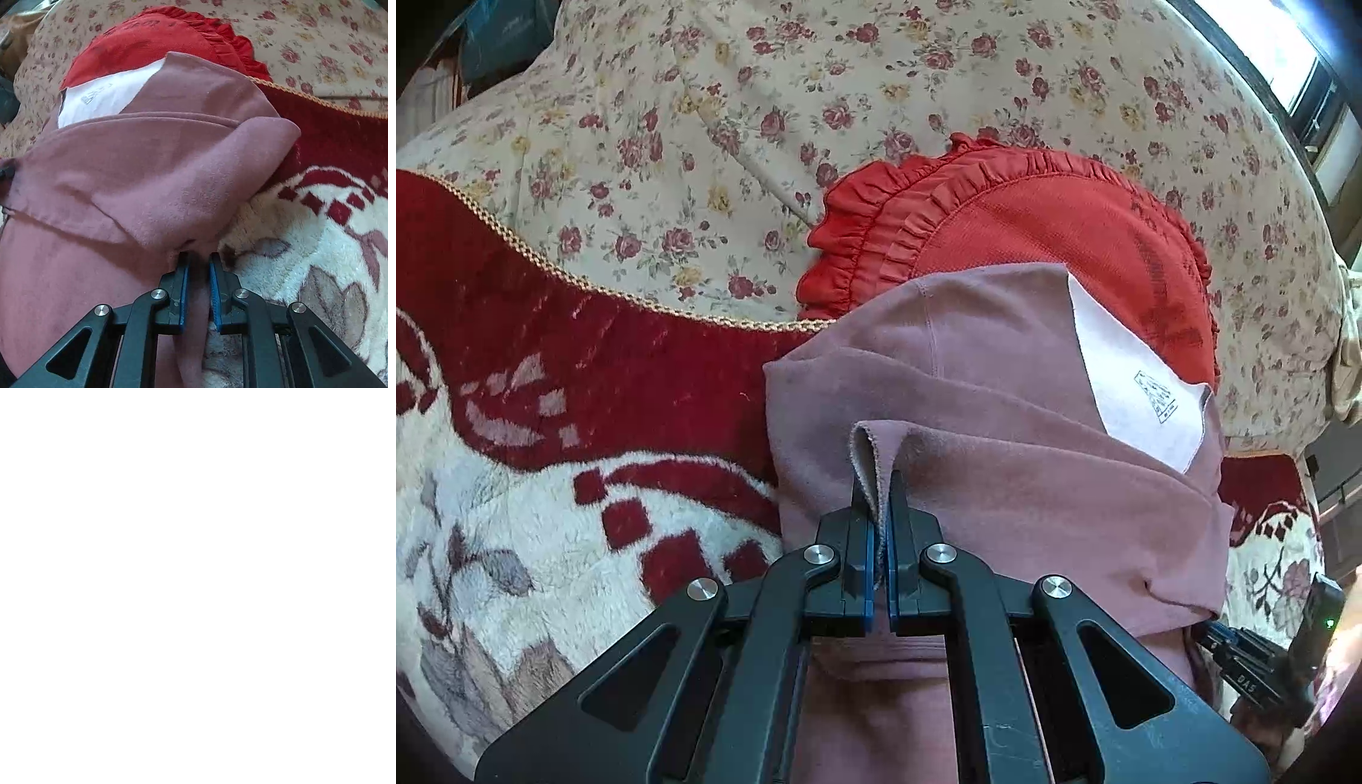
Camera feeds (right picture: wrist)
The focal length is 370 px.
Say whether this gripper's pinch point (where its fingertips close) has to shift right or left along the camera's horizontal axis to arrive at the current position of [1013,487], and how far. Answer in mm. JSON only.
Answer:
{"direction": "right", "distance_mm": 56}

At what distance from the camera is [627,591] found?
11.0 cm

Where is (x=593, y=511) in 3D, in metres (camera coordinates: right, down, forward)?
(-0.124, 0.052, 0.124)

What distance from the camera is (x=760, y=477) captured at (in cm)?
16.7

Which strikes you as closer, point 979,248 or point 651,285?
point 979,248

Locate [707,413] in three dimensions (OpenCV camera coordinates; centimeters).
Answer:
(-8.5, 1.0, 17.6)

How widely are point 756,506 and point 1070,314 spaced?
0.628 ft

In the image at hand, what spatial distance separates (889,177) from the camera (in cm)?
22.9

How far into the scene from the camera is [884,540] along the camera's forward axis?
89 mm

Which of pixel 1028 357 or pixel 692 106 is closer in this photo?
pixel 1028 357

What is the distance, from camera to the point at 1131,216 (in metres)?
0.198

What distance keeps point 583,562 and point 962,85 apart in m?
0.414

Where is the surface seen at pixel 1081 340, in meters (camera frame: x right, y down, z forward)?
(0.116, -0.031, 0.185)

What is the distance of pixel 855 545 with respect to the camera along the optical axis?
83 mm

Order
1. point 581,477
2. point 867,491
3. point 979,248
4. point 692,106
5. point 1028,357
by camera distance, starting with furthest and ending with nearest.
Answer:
point 692,106 → point 979,248 → point 1028,357 → point 581,477 → point 867,491

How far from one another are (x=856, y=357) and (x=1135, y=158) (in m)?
0.360

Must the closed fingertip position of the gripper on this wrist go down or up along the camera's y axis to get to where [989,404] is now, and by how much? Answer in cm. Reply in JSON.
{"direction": "up", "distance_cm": 3.0}

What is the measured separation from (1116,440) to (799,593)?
17.9cm

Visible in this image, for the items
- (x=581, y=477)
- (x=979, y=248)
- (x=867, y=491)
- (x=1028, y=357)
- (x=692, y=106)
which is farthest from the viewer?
(x=692, y=106)

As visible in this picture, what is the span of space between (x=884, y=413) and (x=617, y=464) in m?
0.128

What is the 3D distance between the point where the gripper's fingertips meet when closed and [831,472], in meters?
0.022

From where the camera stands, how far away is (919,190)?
21.4 cm

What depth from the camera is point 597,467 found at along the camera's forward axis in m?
0.137

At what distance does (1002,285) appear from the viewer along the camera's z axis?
0.606ft

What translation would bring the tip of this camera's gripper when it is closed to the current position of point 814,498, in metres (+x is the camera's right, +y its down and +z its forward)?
(-0.023, 0.005, 0.010)

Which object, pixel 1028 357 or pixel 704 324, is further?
pixel 704 324

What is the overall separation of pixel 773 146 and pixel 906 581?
312 mm
